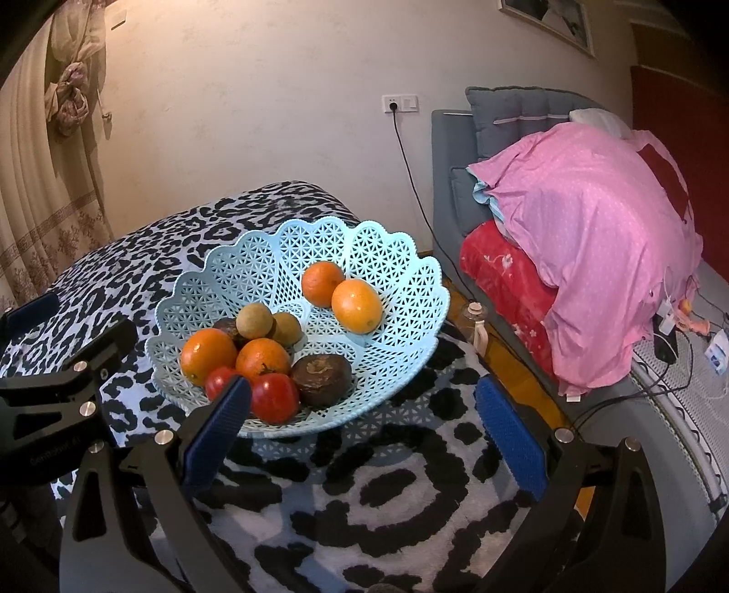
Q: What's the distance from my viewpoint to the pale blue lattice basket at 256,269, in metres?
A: ~0.262 metres
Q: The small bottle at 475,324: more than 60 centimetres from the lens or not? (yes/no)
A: yes
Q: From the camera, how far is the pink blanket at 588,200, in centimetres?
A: ~57.8 centimetres
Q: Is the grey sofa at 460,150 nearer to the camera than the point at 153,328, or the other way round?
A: the point at 153,328
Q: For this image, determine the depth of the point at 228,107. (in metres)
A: ~0.901 metres
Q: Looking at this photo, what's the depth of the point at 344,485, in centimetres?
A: ~12.2 centimetres
